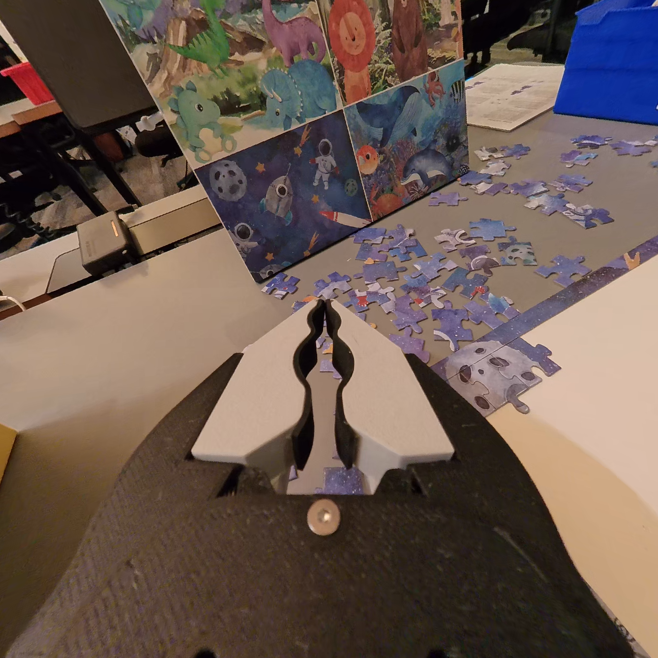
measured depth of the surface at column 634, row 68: 33 cm.
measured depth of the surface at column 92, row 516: 18 cm.
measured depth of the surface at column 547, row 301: 22 cm.
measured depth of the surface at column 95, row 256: 34 cm.
